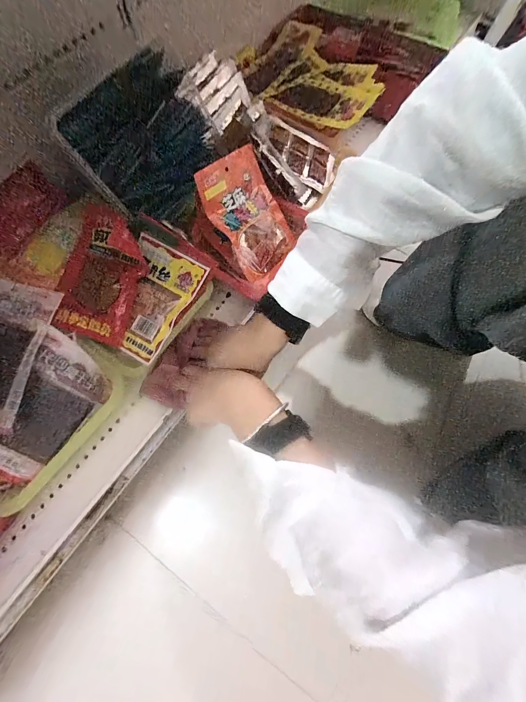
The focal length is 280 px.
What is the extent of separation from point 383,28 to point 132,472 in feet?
2.60

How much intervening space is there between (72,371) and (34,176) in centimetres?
25.8

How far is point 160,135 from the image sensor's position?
363mm

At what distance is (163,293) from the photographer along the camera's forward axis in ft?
1.25

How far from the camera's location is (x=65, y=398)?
35.7cm

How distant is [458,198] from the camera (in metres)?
0.21

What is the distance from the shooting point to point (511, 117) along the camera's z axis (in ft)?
0.56

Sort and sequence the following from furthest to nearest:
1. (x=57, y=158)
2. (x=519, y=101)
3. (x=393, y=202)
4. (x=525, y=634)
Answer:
(x=57, y=158), (x=393, y=202), (x=519, y=101), (x=525, y=634)

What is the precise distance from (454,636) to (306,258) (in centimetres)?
27.9

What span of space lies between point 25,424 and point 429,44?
84.9 centimetres

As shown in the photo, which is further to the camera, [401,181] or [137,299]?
[137,299]

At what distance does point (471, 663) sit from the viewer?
144 millimetres

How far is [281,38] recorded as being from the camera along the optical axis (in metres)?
0.49

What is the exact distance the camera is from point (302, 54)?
508 mm

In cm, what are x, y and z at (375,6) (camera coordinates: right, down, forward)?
(16.0, -49.0, 39.4)

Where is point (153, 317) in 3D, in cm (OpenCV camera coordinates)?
(-14.8, -4.5, 37.5)

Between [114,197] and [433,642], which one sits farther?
[114,197]

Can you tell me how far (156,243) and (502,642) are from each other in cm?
46.6

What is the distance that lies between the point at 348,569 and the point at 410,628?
0.04 metres

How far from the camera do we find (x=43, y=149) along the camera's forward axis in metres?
0.35

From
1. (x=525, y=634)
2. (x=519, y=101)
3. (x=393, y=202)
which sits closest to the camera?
(x=525, y=634)

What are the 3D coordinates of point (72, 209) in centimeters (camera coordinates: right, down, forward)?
(-25.7, -19.0, 37.3)
